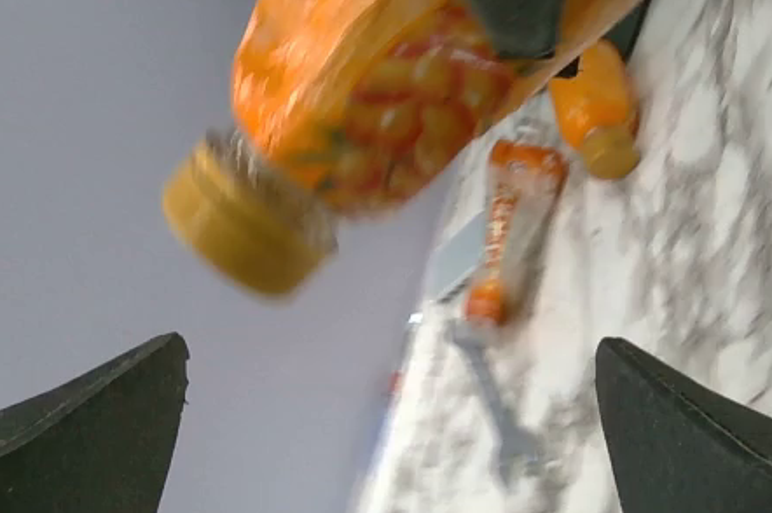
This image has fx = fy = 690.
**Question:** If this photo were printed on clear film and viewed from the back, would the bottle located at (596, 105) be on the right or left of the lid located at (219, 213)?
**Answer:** left

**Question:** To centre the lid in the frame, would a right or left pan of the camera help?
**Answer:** left

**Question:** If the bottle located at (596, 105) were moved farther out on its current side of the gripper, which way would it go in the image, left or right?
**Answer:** right

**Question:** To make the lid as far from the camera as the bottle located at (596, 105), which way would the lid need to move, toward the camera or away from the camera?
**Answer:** away from the camera

